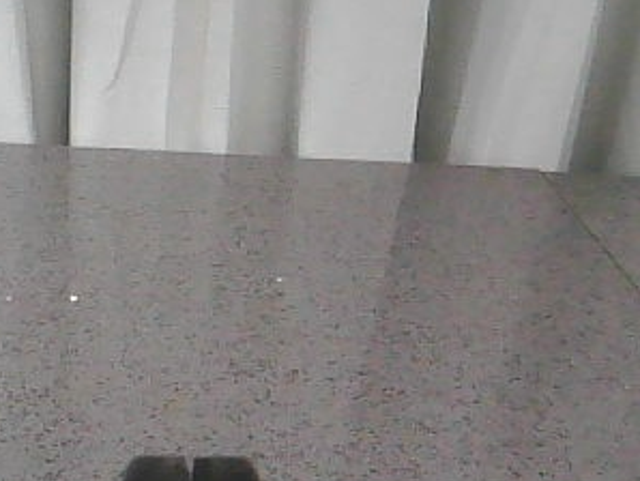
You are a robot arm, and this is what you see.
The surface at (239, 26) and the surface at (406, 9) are 12.3 cm apart.
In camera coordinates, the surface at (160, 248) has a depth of 67.8 cm.
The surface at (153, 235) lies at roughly 69.3 cm from the camera.
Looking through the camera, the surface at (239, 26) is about 79.5 cm away.
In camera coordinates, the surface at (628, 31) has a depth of 86.8 cm.
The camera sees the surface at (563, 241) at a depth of 76.1 cm.
